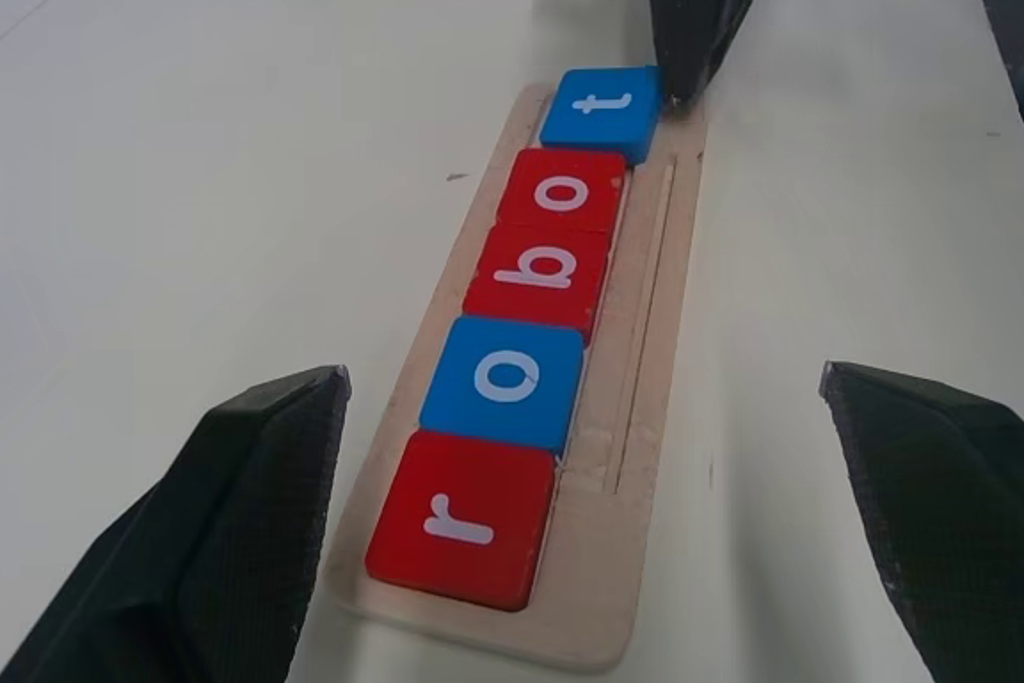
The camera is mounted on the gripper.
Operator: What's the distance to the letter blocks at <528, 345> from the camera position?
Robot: Around 13.9 cm.
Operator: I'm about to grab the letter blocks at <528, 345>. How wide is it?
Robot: Around 2.8 cm.
